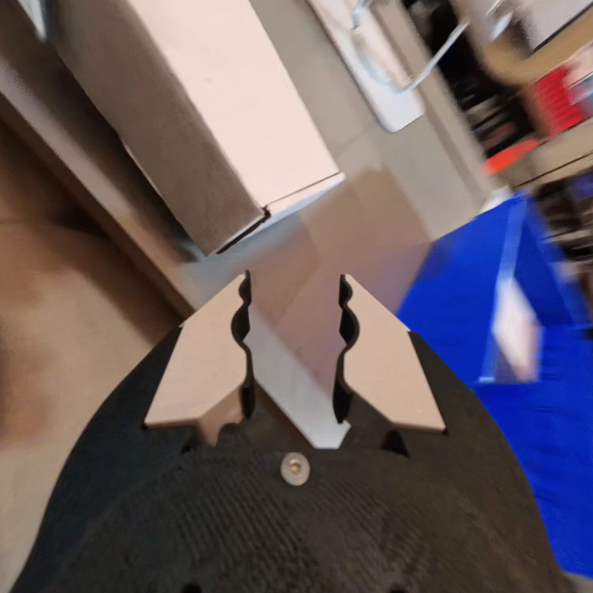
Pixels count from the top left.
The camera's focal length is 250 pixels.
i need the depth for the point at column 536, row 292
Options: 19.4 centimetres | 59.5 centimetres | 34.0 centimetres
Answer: 34.0 centimetres
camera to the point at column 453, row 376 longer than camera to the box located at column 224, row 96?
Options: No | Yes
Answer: No
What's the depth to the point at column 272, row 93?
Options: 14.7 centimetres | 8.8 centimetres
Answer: 14.7 centimetres
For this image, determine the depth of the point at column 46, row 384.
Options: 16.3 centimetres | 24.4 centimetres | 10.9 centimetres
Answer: 16.3 centimetres
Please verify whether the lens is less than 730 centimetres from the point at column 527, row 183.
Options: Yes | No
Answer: Yes
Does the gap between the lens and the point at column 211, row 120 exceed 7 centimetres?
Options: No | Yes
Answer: Yes
